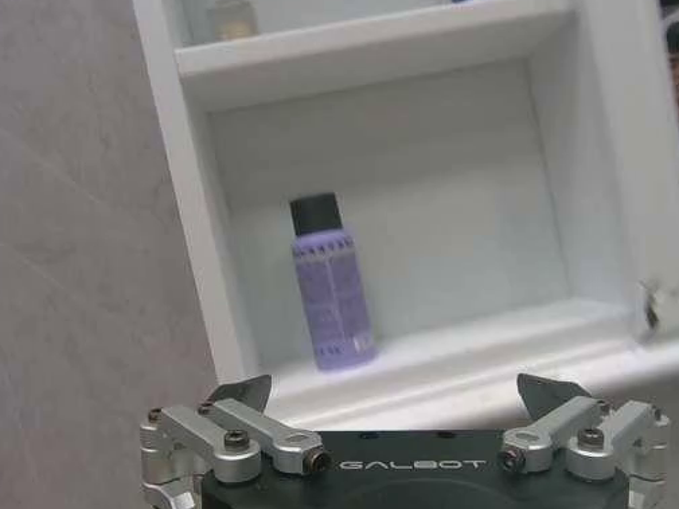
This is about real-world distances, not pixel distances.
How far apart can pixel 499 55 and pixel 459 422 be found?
0.933 feet

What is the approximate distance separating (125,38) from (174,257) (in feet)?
0.57

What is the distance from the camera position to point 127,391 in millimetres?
422

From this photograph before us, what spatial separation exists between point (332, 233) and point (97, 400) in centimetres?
23.3

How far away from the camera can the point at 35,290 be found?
0.41 meters

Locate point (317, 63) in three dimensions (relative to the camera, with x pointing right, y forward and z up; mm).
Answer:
(-14, 353, 127)

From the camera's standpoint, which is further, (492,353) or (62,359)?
(62,359)

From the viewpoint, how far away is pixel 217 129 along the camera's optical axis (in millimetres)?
421

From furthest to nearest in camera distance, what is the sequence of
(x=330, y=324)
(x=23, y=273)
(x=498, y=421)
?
(x=23, y=273) → (x=330, y=324) → (x=498, y=421)

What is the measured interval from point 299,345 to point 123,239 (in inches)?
6.37

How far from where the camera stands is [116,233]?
0.42 meters

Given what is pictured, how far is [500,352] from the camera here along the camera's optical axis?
33.8cm

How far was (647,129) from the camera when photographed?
0.32 meters

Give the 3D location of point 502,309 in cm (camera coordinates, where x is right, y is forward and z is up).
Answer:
(13.7, 43.7, -4.6)

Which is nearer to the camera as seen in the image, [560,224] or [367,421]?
[367,421]

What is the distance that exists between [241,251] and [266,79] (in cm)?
13.5

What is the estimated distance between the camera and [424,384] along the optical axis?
1.107ft

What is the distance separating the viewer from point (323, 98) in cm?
42.6

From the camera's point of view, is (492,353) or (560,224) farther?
(560,224)

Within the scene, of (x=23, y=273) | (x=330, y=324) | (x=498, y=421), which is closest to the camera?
(x=498, y=421)

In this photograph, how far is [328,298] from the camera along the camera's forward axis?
0.36 meters

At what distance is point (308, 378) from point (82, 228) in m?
0.22

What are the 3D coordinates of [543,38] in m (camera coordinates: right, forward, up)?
(0.154, 0.389, 0.163)
